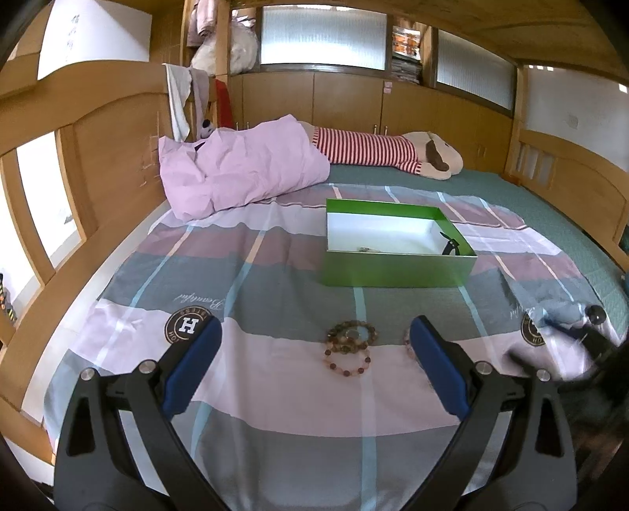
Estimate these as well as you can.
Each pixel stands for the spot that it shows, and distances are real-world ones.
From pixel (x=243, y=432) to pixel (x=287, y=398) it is 6.6 centimeters.
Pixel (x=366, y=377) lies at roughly 26.3 centimeters from the camera.
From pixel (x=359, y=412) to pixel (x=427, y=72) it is 170.0 centimeters.
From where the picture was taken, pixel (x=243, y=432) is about 19.1 centimeters away.
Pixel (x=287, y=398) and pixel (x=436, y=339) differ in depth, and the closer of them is pixel (x=436, y=339).
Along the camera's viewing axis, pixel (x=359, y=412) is 22.3 centimeters out.
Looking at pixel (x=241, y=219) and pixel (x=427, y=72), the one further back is pixel (x=427, y=72).
